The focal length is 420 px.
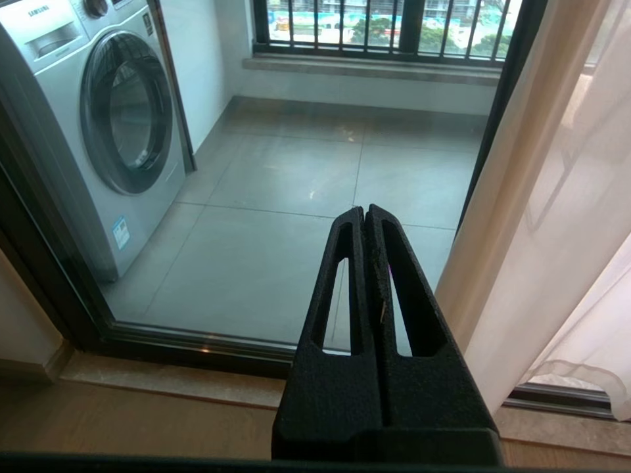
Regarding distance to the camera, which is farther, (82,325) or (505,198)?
(82,325)

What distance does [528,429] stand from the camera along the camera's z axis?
1.06 meters

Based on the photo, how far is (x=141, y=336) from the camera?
1.20 meters

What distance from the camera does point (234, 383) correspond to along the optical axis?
1.17m

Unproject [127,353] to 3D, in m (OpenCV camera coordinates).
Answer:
(-0.535, 0.333, 1.216)

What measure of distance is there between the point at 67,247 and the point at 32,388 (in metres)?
0.47

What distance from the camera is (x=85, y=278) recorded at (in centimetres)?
103.5

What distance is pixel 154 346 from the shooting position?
1.19 metres

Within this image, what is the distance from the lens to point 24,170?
0.82 m

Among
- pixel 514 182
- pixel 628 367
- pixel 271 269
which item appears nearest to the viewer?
pixel 514 182

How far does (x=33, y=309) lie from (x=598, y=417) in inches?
57.12

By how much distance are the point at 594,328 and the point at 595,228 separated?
1.448 ft

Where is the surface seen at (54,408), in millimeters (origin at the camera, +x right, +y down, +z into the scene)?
(-676, 447, 1109)

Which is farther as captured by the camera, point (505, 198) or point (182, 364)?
point (182, 364)

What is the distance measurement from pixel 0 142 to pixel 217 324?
0.69 m

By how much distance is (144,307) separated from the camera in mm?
1272

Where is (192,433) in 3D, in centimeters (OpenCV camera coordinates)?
(-31.0, 49.4, 106.4)

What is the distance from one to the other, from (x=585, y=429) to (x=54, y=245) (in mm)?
1361

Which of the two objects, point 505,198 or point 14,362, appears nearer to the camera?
point 505,198

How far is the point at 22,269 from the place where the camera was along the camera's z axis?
3.103ft

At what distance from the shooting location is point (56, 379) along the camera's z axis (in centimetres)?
114.8

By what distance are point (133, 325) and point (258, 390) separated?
15.78 inches

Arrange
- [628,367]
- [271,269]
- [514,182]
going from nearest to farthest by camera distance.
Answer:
[514,182]
[628,367]
[271,269]
